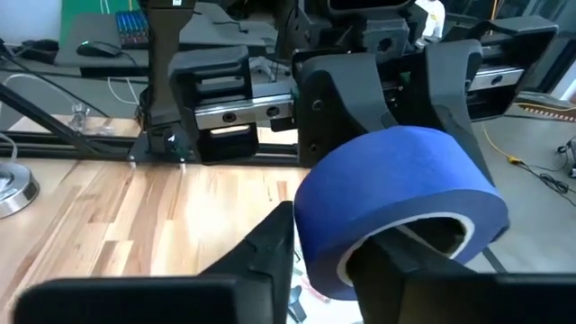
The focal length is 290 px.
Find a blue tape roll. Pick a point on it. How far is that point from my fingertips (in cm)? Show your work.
Where the fingertips would meet: at (321, 211), depth ≈ 10.9 cm
Blue tape roll: at (400, 176), depth ≈ 7.4 cm
Forward = object depth − fingertip depth = 7.4 − 10.9 = -3.5 cm
Right of the fingertips ≈ 1.7 cm
Down from the fingertips ≈ -1.5 cm
Straight-line distance = √(forward² + right² + down²) = √((-3.5)² + 1.7² + (-1.5)²) = 4.2 cm
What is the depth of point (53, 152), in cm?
62.8
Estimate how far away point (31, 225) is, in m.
0.494
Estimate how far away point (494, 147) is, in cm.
287.5
